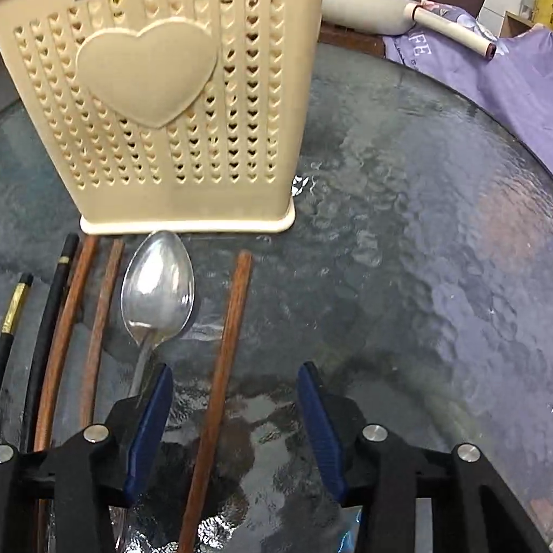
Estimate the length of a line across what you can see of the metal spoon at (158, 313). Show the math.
True size ~ 3.6 cm
Edge pixels: (120, 313), (193, 313)
Size in pixels = 193 - 120 = 73 px
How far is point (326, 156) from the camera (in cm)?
23.6
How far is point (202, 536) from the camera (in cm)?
10.3
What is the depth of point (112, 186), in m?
0.17
